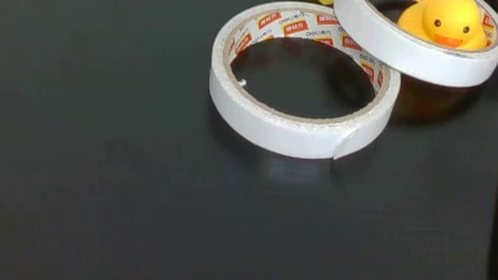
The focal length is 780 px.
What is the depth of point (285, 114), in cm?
35.5
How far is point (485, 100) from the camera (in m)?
0.41
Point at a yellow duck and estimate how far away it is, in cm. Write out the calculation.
Pixel: (444, 20)
Edge pixels: (411, 5), (482, 28)
Span in the image = √((482 - 411)² + (28 - 5)²) = 75 px
Real span ≈ 4.0 cm
Distance = focal length × real span / span in the image = 780 × 4.0 / 75 = 41.6 cm
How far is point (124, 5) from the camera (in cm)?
42.5
